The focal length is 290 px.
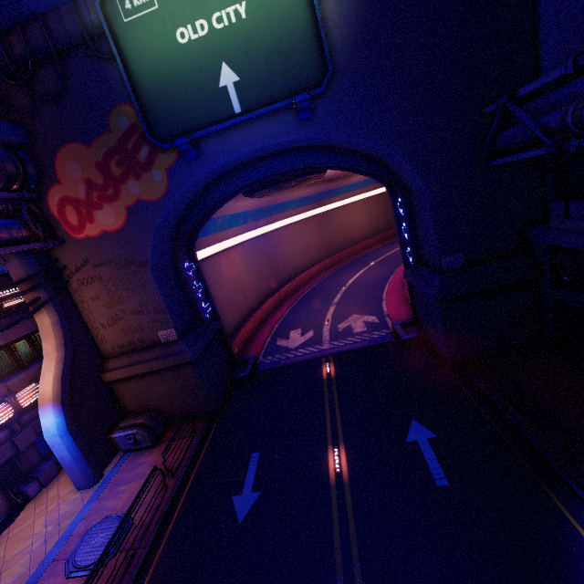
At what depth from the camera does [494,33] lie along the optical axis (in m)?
10.7

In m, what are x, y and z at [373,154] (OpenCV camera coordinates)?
(3.81, -6.41, 13.62)

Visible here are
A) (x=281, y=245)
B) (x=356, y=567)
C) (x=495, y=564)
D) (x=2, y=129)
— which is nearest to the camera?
(x=495, y=564)

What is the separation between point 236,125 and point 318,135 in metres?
3.41

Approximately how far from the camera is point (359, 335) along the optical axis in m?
20.2

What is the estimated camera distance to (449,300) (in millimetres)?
13281

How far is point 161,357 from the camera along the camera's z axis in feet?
49.6

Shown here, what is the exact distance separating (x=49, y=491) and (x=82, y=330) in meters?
7.63

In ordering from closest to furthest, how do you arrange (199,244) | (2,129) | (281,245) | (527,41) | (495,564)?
(495,564)
(527,41)
(2,129)
(199,244)
(281,245)

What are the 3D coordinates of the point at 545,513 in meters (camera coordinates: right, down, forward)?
(6.71, 5.86, 7.73)

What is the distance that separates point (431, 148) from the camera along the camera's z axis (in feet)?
39.2

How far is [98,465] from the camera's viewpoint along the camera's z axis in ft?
44.9

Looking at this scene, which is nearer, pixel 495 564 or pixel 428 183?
pixel 495 564

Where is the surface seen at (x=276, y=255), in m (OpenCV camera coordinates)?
(-1.75, -4.30, 34.00)

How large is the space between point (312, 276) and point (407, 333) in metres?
21.8

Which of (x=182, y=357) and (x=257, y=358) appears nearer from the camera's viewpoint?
(x=182, y=357)

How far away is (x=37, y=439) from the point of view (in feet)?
49.9

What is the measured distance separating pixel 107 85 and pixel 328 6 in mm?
9276

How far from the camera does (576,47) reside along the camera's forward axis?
9766 millimetres

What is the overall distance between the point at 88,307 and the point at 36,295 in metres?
2.26

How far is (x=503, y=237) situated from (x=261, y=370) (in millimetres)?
15043

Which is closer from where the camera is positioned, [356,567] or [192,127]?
[356,567]

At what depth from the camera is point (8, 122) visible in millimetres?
11992
